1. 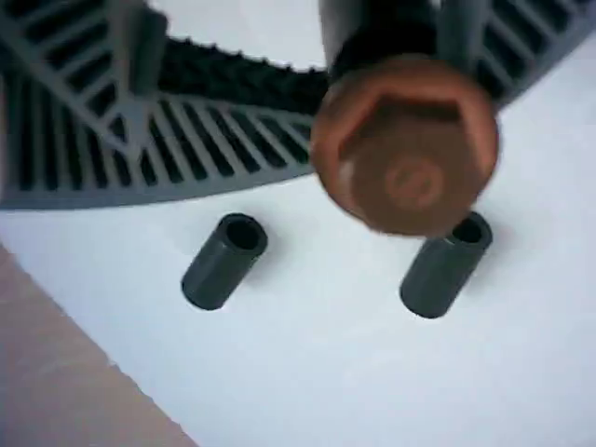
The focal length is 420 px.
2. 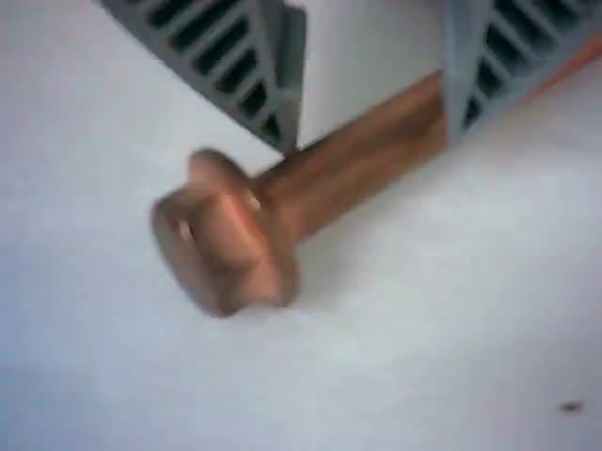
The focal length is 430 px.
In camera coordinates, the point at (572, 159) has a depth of 0.13 m.
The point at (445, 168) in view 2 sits 0.13 m from the camera.
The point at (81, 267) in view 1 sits 0.22 m from the camera.
